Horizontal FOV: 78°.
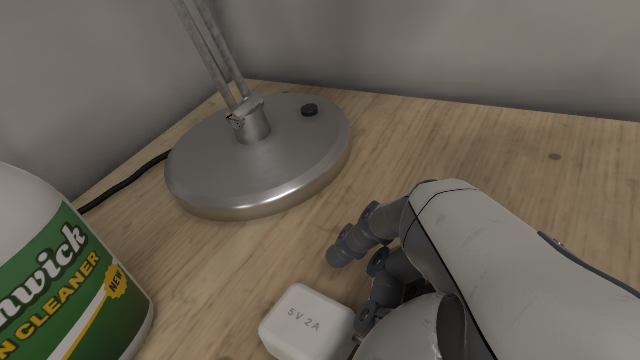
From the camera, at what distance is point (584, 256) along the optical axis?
22.3 cm

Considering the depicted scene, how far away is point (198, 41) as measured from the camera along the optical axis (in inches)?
11.41

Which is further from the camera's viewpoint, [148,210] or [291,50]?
[291,50]

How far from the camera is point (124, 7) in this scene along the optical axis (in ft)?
1.233

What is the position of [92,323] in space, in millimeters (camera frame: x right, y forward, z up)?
(-114, 198, -72)

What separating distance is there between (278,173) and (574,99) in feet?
0.826

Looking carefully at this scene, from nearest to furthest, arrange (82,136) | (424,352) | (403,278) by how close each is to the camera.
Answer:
1. (424,352)
2. (403,278)
3. (82,136)

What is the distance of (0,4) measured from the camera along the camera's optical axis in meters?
0.297

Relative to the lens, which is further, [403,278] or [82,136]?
[82,136]

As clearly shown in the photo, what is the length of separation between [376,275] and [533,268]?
9.7 cm

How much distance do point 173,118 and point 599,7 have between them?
1.330 feet

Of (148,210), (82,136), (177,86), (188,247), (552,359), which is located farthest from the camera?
(177,86)

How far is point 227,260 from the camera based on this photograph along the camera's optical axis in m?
0.271

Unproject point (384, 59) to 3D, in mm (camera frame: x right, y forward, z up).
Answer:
(65, 395, 121)

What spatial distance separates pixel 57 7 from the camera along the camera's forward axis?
0.329 m

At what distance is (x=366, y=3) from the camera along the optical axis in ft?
1.202

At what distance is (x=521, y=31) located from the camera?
1.032 feet

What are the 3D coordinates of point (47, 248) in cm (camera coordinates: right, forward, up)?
(-12.0, 17.4, -3.0)

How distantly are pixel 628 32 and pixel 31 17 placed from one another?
0.451 metres

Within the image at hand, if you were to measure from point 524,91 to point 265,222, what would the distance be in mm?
249

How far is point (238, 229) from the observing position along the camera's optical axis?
29.2 cm

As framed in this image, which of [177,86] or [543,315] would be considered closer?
[543,315]

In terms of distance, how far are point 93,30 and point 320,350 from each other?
34.3cm
